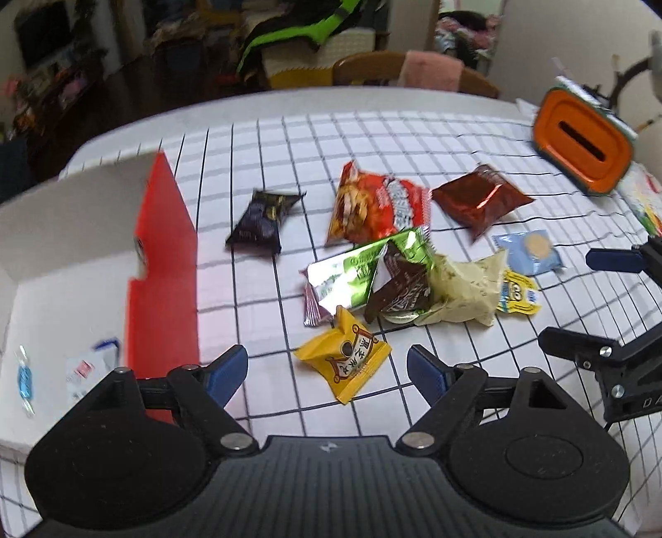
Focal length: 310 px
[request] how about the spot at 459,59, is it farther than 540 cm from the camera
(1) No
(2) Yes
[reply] 1
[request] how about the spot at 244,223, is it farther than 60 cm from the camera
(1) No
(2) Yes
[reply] 1
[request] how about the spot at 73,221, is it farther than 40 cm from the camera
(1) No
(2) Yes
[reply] 1
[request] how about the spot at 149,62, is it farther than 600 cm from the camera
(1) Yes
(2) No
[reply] 2
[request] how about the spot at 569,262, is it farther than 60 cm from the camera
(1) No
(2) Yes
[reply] 1
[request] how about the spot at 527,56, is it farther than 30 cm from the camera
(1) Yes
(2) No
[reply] 1
